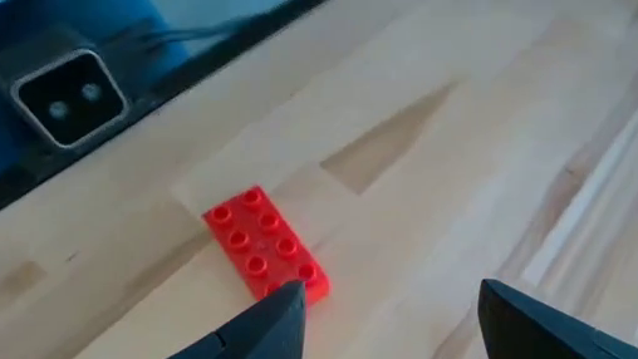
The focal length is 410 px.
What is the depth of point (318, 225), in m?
0.22
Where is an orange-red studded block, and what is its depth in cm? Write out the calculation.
Position in the image: (256, 237)
Endpoints: (239, 271), (294, 234)
Size in the image = √((294 − 239)² + (271 − 234)²) = 66 px
Real size ≈ 3.0 cm
Distance from the camera = focal length × real size ÷ size in the image = 410 × 3.0 ÷ 66 = 18.6 cm
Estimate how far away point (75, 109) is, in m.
0.21
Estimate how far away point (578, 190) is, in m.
0.24
